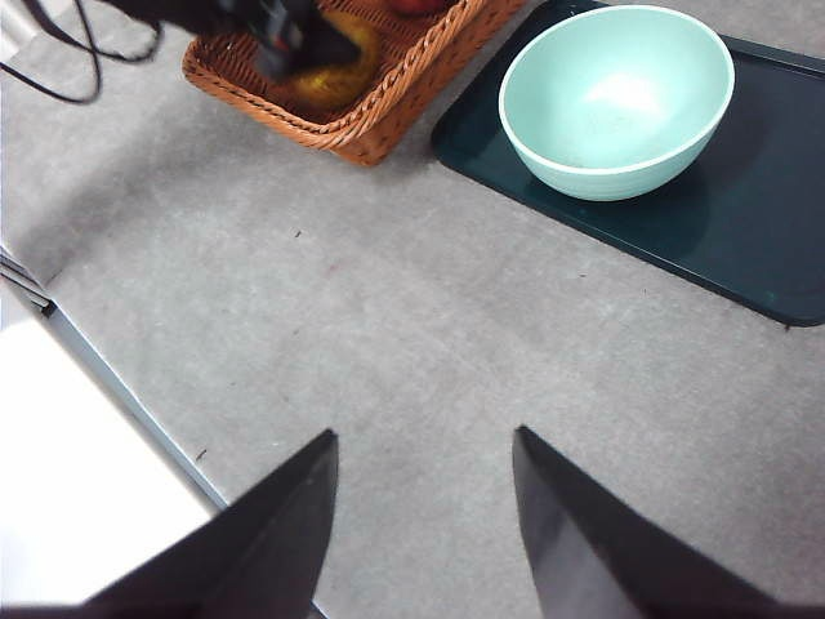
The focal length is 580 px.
In the gripper's camera frame, the direction toward the wicker basket at pixel column 426, row 50 is up.
In the gripper's forward direction, the gap from the tips to the mint-green bowl at pixel column 616, row 96 measures 0.286 meters.
In the photo, the mint-green bowl at pixel column 616, row 96 is found to the right of the gripper.
To line up with the dark rectangular plate at pixel column 735, row 225, the gripper must shift right.
Only counting the approach direction, the dark rectangular plate at pixel column 735, row 225 is forward of the fingertip plane by 0.207 meters.
Along the gripper's pointing direction, the wicker basket at pixel column 426, row 50 lies ahead of the fingertips by 0.292 meters.
